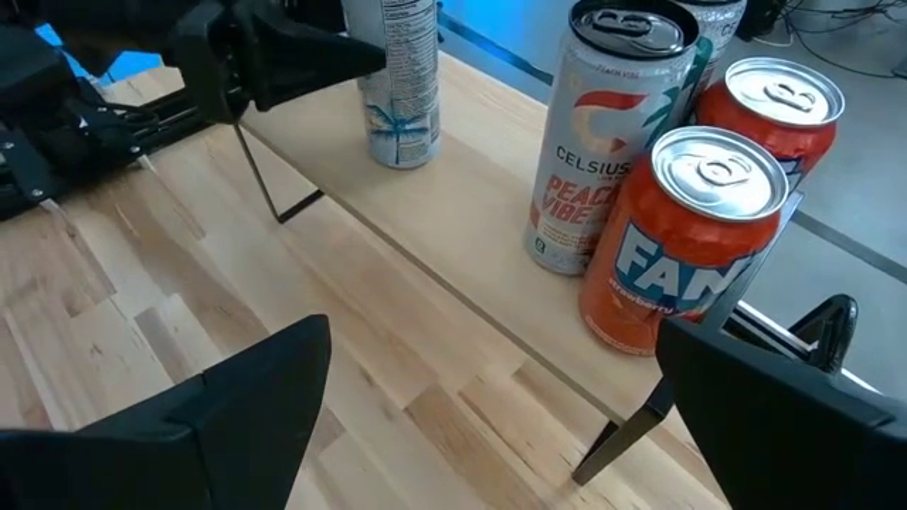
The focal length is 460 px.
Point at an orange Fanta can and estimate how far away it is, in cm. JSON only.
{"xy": [688, 235], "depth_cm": 18.2}
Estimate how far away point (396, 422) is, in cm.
38.8
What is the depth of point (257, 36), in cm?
24.1
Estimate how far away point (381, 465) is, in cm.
36.8
